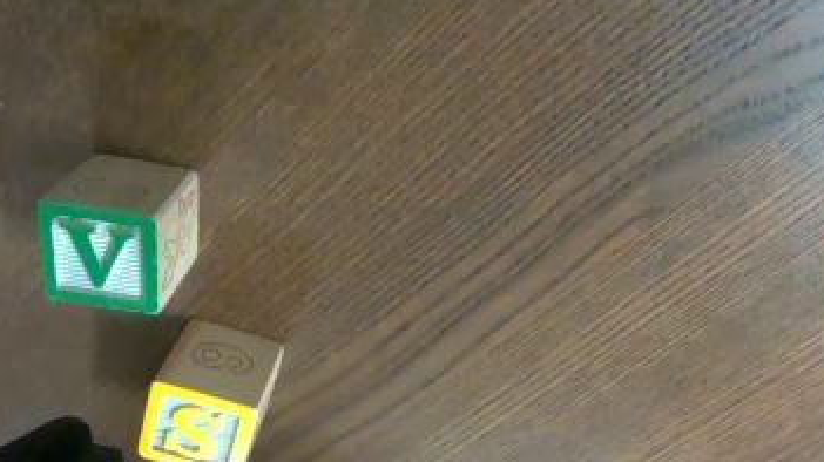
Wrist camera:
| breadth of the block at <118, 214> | 40 millimetres |
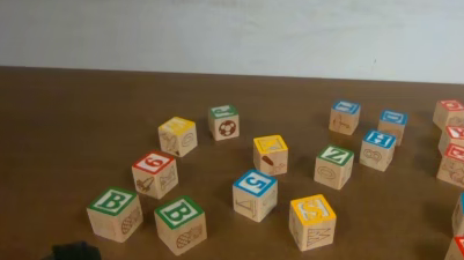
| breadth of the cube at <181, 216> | 42 millimetres |
